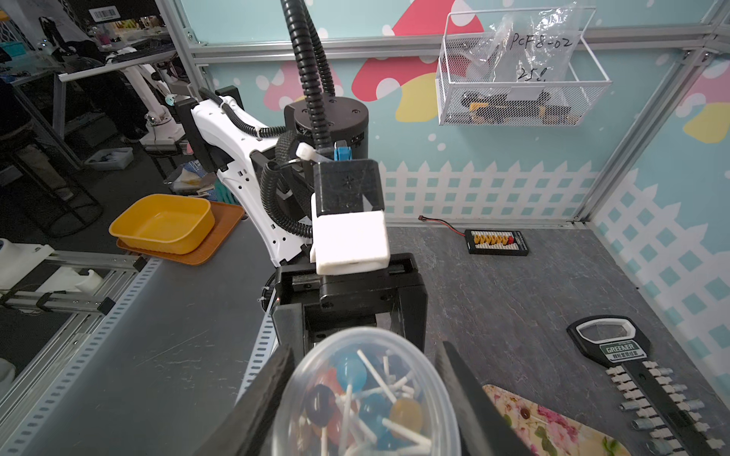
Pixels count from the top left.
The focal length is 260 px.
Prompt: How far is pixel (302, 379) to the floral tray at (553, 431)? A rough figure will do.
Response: Approximately 54 cm.

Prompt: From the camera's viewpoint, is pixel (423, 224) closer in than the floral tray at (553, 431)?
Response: no

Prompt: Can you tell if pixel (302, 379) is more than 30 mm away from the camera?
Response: yes

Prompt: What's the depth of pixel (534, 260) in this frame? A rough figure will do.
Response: Maybe 64 cm.

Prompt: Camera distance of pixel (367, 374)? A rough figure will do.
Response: Somewhere near 8 cm.

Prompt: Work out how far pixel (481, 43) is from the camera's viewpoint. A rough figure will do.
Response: I'd estimate 48 cm.

